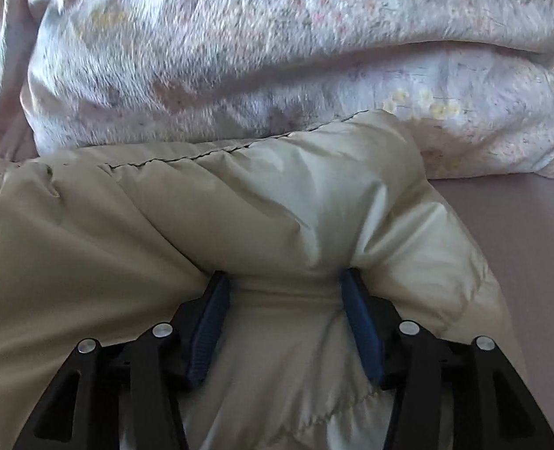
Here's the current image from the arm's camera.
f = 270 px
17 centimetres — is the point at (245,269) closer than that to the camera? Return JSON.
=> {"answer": true}
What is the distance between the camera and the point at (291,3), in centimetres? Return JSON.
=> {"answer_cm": 10.6}
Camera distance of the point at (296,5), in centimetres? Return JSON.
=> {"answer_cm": 10.7}
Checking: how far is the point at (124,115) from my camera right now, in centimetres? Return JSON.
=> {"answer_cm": 15.1}
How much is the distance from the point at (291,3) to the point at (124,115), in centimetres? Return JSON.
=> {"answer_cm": 12.7}
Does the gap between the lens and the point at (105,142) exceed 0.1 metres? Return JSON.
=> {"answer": true}
